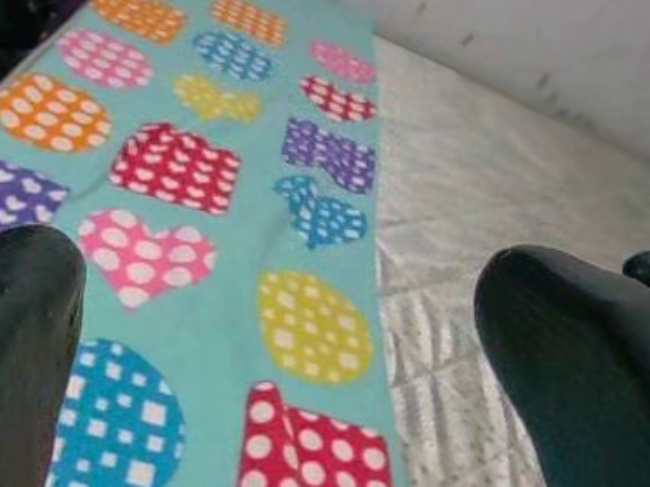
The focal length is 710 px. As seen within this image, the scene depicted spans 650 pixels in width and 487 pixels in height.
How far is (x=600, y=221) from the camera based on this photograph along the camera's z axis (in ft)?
4.015

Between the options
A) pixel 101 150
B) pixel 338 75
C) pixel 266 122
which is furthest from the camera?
pixel 338 75

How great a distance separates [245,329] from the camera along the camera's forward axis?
2.027ft

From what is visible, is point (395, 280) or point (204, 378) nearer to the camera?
point (204, 378)

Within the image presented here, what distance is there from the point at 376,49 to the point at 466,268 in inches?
23.85

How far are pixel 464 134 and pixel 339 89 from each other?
0.824 feet

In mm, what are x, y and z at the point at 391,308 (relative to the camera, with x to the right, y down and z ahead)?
(69, 68, 756)

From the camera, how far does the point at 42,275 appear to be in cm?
8.3

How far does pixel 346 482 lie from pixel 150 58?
1.998ft

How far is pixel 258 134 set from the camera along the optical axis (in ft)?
2.940

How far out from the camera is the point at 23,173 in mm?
634

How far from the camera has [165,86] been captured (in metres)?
0.878

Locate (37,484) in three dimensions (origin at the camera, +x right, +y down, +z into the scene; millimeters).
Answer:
(-34, 29, 82)

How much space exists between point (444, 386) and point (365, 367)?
88 millimetres

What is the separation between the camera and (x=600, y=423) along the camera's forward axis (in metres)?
0.079

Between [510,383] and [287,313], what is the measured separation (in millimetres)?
566

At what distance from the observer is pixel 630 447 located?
0.074 m

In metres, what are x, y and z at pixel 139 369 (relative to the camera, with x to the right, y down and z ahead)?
(-0.141, 0.096, 0.533)

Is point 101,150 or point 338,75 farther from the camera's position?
point 338,75

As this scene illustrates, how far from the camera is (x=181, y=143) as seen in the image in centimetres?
79.5

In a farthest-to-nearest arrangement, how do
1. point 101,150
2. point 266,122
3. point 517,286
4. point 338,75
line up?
point 338,75 → point 266,122 → point 101,150 → point 517,286

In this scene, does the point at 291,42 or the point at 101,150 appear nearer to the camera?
the point at 101,150

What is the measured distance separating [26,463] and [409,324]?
687 millimetres
